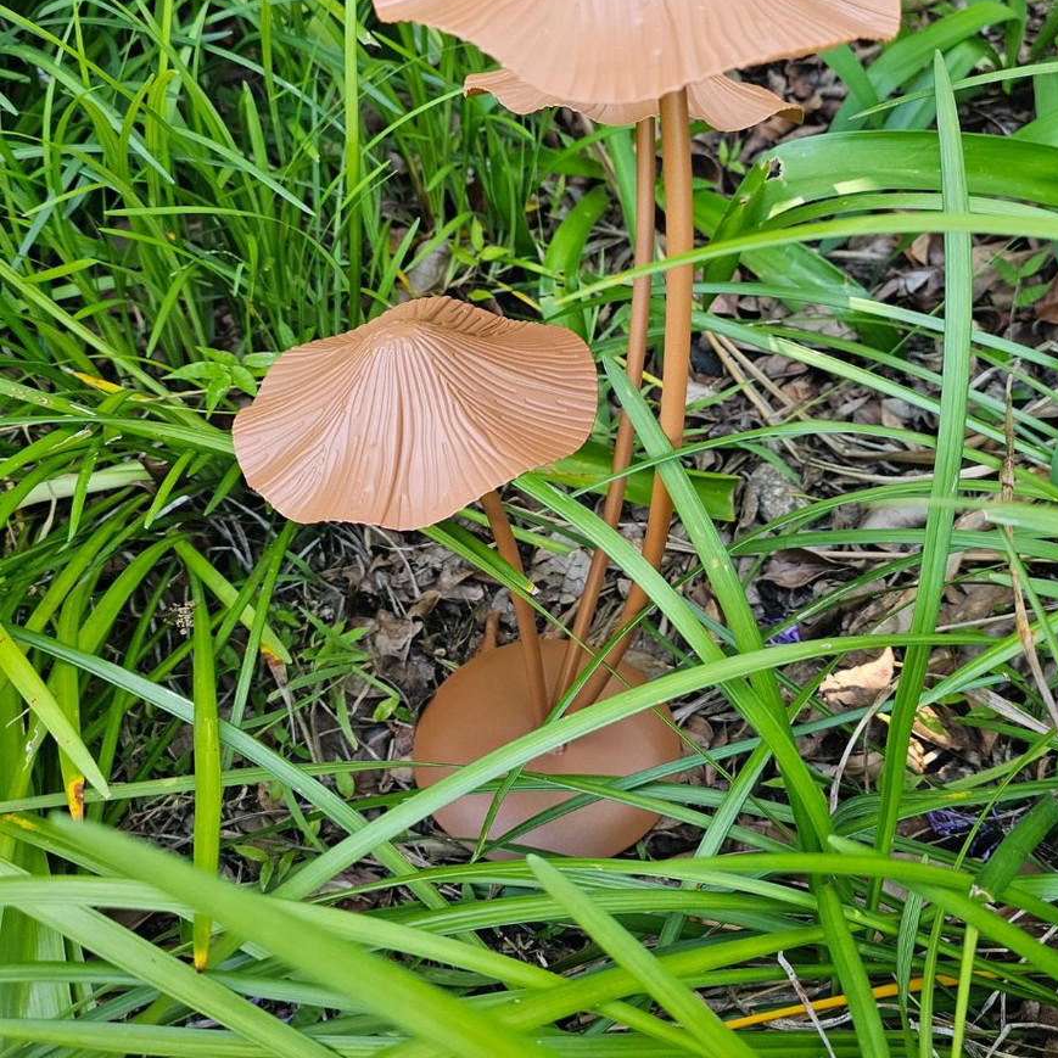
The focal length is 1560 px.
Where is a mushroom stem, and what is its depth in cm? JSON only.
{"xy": [672, 358], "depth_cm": 74.6}
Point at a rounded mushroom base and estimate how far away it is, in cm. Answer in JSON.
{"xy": [508, 717], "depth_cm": 90.1}
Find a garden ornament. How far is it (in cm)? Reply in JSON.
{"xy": [641, 43], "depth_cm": 61.4}
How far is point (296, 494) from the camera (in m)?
0.720
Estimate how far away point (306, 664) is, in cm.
99.7
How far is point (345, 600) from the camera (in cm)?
103.3
